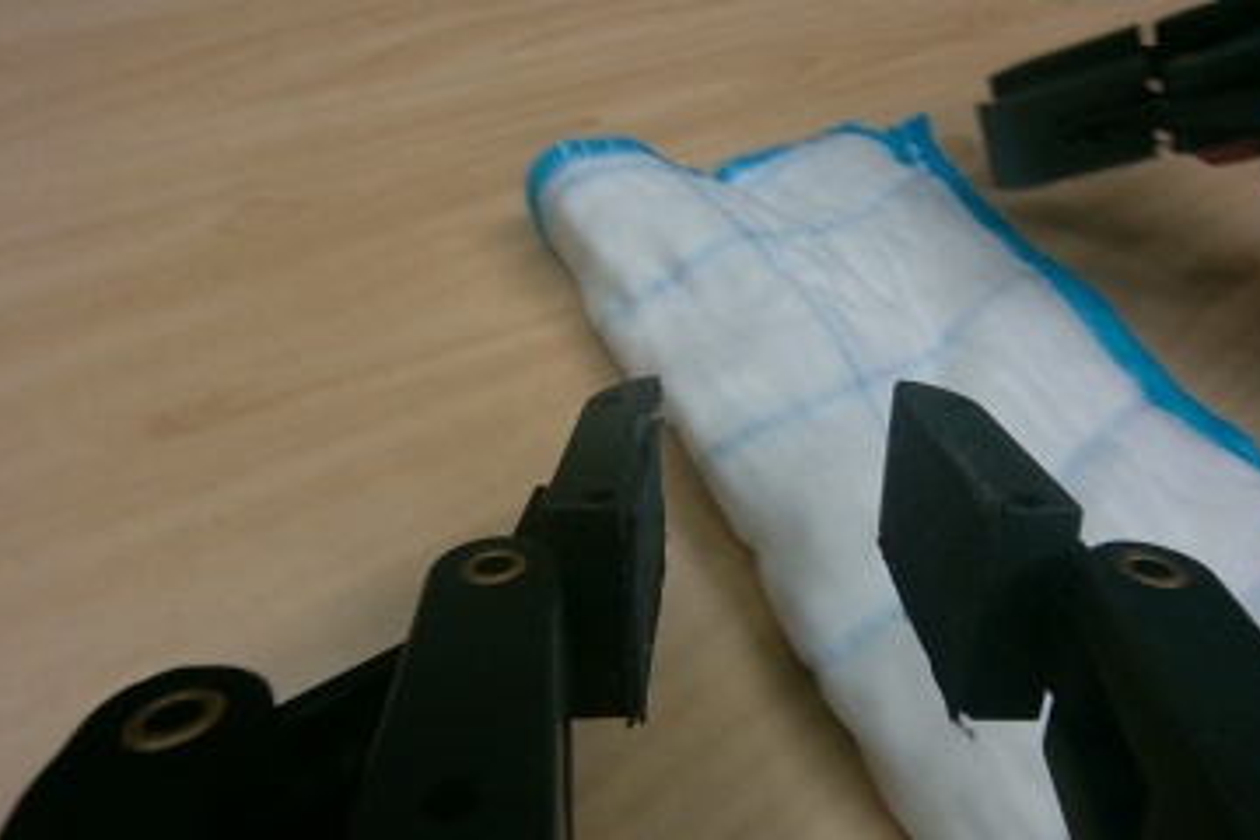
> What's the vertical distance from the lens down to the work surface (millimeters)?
143 millimetres
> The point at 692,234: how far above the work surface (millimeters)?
25 millimetres
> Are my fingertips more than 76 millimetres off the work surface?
No
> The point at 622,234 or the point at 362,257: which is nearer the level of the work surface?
The point at 362,257
